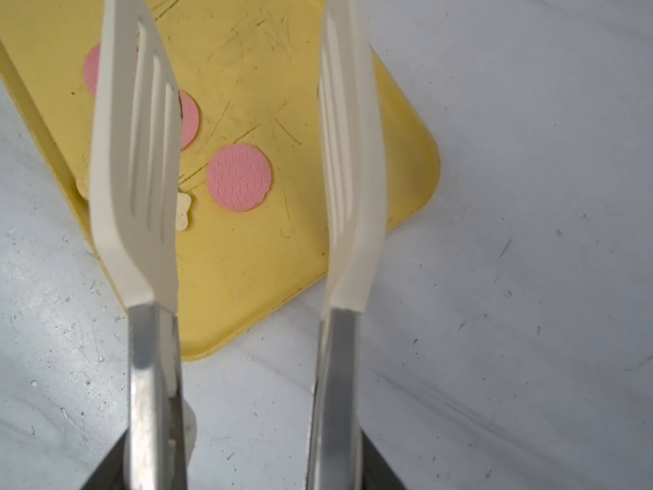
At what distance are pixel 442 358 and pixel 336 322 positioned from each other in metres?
0.197

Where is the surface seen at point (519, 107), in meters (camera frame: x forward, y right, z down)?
(0.288, 0.130, -0.090)

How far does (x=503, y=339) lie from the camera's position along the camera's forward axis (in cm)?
26.4

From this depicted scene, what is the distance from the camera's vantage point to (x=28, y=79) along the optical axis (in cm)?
20.4

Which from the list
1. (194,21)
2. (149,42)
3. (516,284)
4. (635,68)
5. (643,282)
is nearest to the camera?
(149,42)

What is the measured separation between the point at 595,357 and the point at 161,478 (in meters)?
0.291

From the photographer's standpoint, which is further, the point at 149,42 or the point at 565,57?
the point at 565,57

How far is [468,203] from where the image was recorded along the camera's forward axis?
0.270 meters

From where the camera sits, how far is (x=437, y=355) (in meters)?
0.252

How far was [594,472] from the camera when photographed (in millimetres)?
266

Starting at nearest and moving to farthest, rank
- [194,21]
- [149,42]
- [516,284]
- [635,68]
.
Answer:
1. [149,42]
2. [194,21]
3. [516,284]
4. [635,68]

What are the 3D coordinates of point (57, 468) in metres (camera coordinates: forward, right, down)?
(0.186, -0.160, 0.126)

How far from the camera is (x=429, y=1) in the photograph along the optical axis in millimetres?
283

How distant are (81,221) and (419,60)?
0.253m

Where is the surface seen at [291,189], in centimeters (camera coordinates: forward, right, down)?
(24.0, -2.5, -3.5)

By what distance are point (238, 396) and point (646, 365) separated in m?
0.261

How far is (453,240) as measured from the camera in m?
0.264

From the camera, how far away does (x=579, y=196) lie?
28.9cm

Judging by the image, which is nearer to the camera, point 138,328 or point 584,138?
point 138,328

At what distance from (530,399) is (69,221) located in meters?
0.314

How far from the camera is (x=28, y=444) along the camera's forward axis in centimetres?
18.3

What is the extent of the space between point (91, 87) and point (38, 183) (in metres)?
0.071

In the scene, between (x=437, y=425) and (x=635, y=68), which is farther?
(x=635, y=68)
